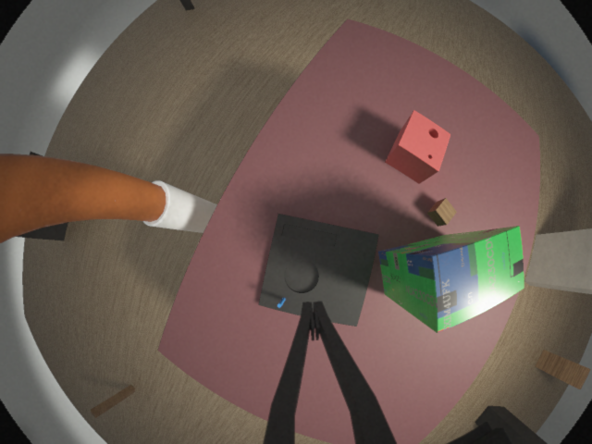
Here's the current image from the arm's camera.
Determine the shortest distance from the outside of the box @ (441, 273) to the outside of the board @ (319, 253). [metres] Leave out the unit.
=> 0.006
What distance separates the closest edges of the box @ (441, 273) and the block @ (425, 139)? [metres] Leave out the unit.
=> 0.094
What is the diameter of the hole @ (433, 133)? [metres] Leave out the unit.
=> 0.018
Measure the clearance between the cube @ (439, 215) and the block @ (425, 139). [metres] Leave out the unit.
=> 0.044
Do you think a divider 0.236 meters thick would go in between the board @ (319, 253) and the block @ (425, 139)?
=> No
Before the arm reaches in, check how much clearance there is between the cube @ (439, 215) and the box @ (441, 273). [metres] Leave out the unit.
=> 0.017
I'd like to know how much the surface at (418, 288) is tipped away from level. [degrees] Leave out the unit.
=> 90
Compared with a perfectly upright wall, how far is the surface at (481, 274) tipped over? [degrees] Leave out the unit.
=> 90
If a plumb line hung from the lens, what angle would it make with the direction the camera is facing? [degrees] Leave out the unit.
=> 8
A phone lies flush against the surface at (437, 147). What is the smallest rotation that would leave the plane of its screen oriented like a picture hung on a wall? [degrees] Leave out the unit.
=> 90
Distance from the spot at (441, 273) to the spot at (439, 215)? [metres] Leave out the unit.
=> 0.179
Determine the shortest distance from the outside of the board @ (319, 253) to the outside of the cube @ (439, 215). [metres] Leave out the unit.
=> 0.099
